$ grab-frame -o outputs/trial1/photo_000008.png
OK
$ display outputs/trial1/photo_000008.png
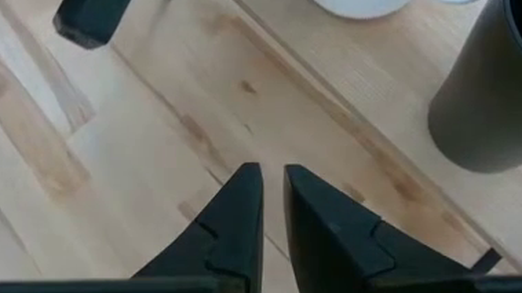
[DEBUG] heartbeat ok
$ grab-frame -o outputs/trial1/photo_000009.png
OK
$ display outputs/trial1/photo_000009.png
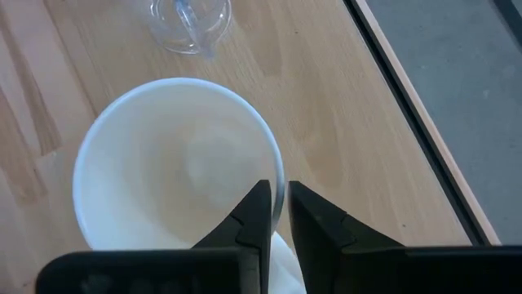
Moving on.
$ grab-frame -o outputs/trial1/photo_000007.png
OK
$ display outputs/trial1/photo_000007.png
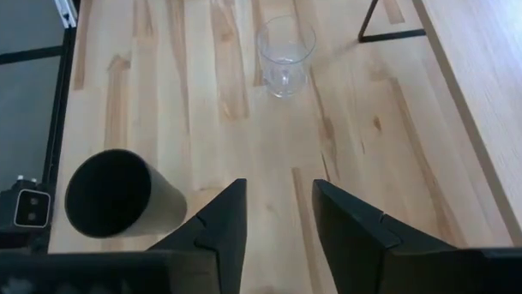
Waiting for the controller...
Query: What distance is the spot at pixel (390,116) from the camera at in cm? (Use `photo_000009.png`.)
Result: The depth of the spot at pixel (390,116) is 19.9 centimetres.
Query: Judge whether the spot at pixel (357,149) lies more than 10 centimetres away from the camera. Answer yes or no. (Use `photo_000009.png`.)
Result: yes
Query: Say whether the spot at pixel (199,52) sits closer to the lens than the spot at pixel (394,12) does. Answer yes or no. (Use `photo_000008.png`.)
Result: no
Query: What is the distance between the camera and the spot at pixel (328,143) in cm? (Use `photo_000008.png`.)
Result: The spot at pixel (328,143) sits 42.9 centimetres from the camera.
